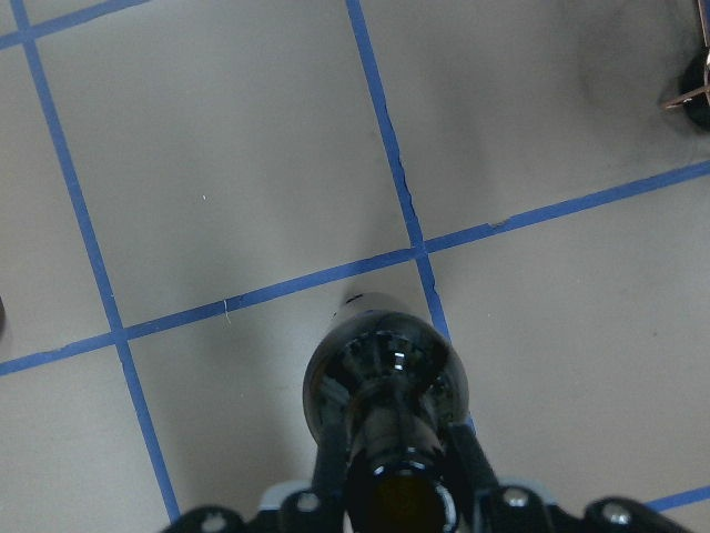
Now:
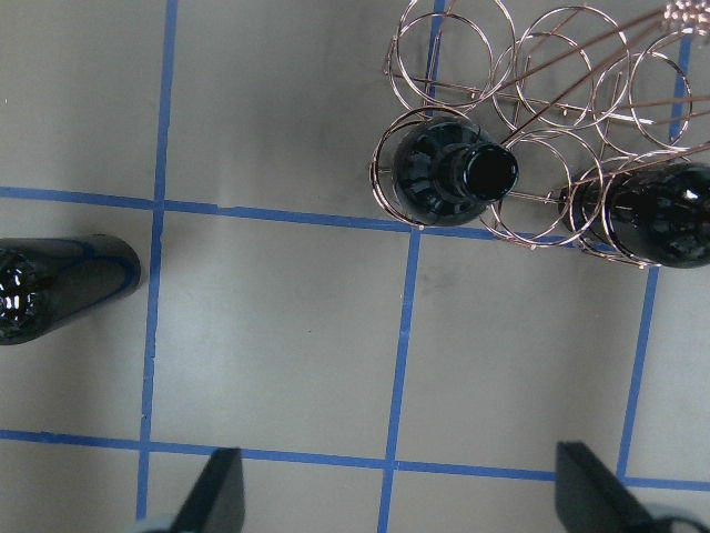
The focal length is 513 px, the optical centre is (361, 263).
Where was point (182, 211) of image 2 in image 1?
[447, 247]
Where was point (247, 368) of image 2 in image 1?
[592, 407]
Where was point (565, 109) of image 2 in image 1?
out of view
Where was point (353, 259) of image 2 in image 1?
[677, 225]
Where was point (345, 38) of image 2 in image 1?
out of view
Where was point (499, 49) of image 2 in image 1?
out of view
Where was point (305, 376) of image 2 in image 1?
[667, 392]
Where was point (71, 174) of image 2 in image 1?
[306, 253]
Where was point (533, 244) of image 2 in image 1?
out of view
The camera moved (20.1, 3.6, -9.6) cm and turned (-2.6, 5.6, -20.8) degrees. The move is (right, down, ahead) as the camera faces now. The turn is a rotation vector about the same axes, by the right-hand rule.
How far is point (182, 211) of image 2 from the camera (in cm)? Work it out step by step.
In image 1: (447, 247)
Lens distortion: small
Corrected for the turn = (447, 247) rotated by (2.6, -5.6, 20.8) degrees = (401, 247)
Parallax in x = 401 − 182 = 219 px
Pixels from centre = 401 − 361 = 40 px
Depth = (focal length × move right − pixels from centre × move ahead) / parallax = (513 × 20.1 − 40 × (-9.6)) / 219 = (10311.3 − (-384)) / 219 = 10695.3 / 219 = 48.8 cm
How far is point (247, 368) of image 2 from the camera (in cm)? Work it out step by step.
In image 1: (592, 407)
Lens distortion: small
Corrected for the turn = (592, 407) rotated by (2.6, -5.6, 20.8) degrees = (474, 439)
Parallax in x = 474 − 247 = 227 px
Pixels from centre = 474 − 361 = 113 px
Depth = (focal length × move right − pixels from centre × move ahead) / parallax = (513 × 20.1 − 113 × (-9.6)) / 227 = (10311.3 − (-1084.8)) / 227 = 11396.1 / 227 = 50.2 cm
